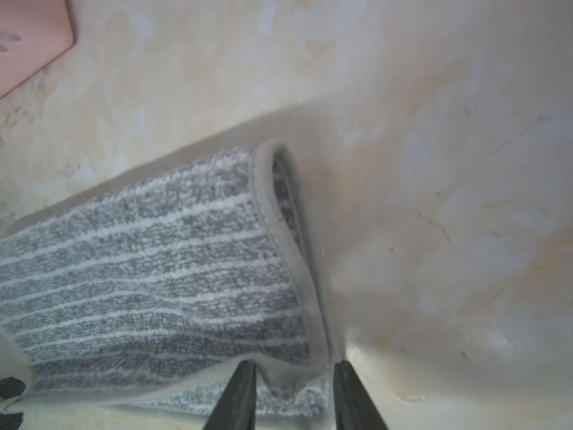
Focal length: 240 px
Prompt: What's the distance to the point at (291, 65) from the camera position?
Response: 9.9 centimetres

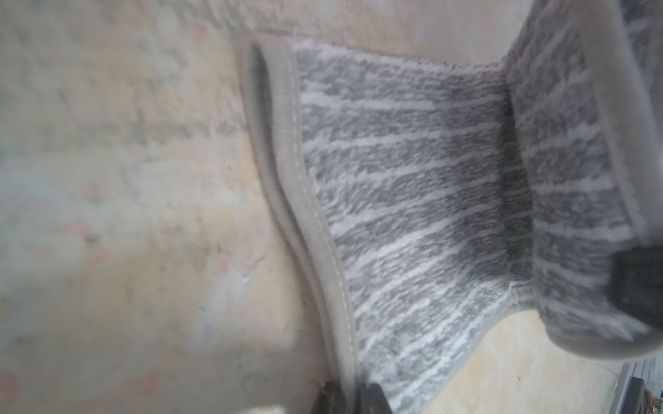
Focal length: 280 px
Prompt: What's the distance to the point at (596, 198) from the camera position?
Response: 7.9 centimetres

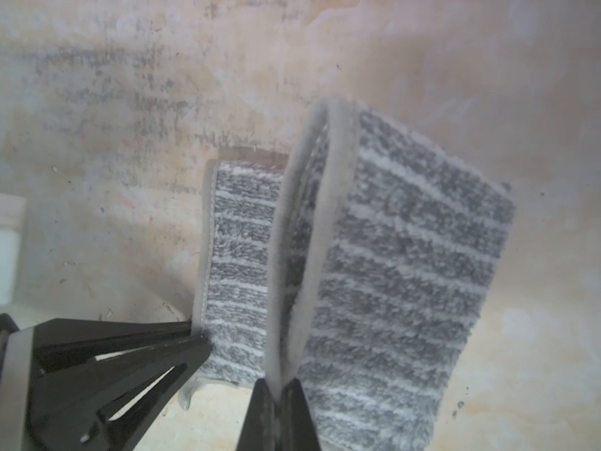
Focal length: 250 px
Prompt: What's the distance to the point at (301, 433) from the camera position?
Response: 6.5 centimetres

